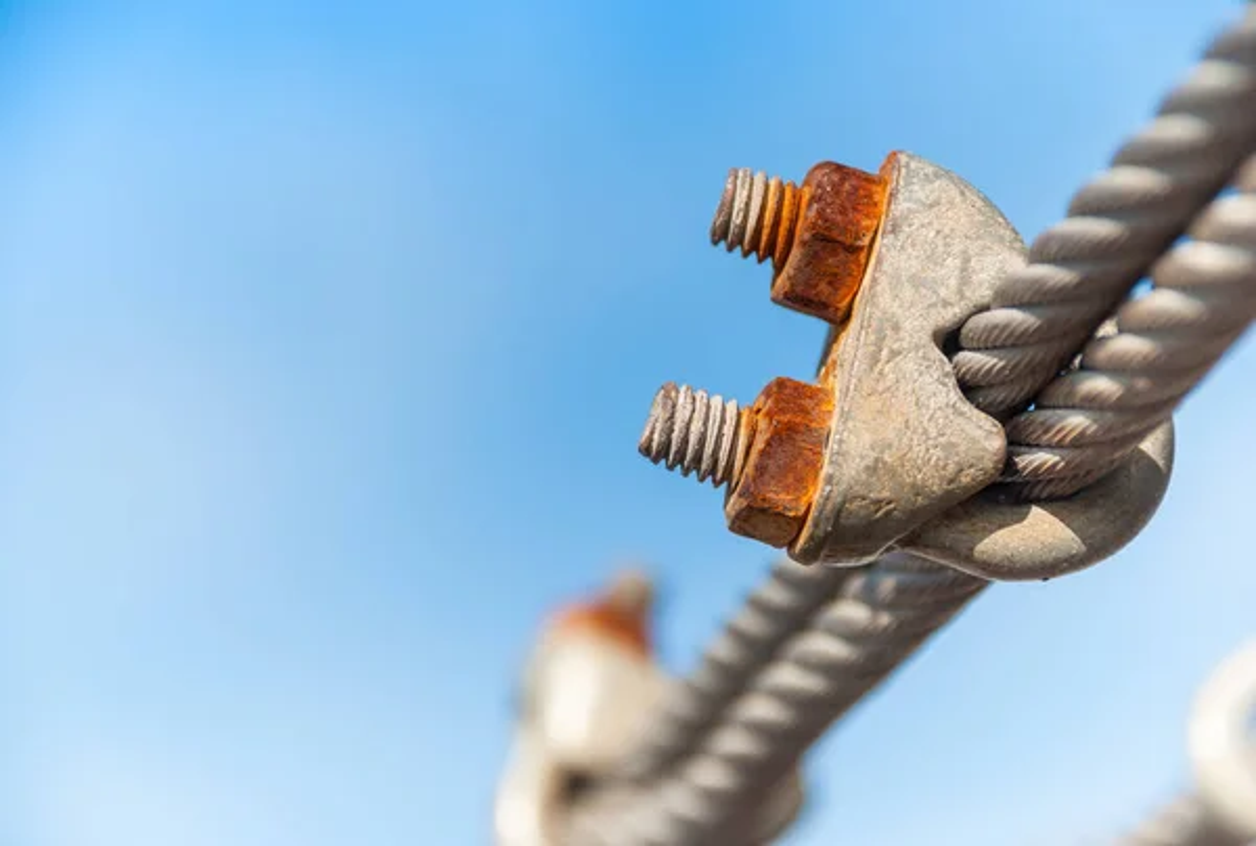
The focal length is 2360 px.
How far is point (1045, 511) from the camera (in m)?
0.266
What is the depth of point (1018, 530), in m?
0.266
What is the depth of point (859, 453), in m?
0.258
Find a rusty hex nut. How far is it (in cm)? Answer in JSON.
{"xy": [779, 461], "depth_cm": 26.0}
